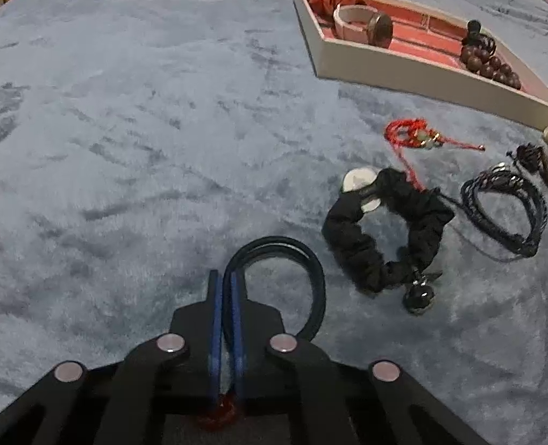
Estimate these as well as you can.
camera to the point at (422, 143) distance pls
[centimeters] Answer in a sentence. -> From the viewpoint of this photo, the point at (422, 143) is 21.1 cm away.
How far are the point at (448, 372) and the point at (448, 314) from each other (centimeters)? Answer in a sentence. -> Taking depth into account, the point at (448, 372) and the point at (448, 314) are 2.9 cm apart.
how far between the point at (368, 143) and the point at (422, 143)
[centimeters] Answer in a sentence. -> The 3D distance between the point at (368, 143) and the point at (422, 143) comes to 4.5 cm.
